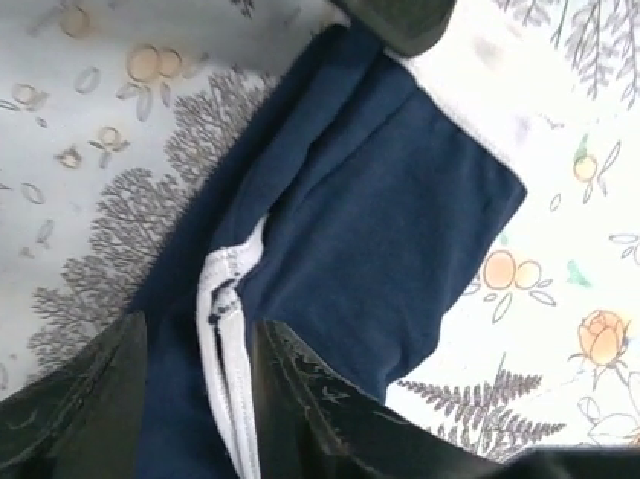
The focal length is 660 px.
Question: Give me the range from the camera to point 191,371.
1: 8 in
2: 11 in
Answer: 1

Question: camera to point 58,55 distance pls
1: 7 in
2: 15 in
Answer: 1

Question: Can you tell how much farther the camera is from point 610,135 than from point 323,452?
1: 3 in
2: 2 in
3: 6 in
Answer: 3

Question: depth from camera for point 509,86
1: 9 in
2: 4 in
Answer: 1

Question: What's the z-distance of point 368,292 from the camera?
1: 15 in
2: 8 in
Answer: 2

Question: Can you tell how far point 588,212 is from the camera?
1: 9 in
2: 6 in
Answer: 1

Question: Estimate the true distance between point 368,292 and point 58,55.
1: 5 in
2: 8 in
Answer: 1

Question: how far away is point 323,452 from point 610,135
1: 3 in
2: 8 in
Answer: 2

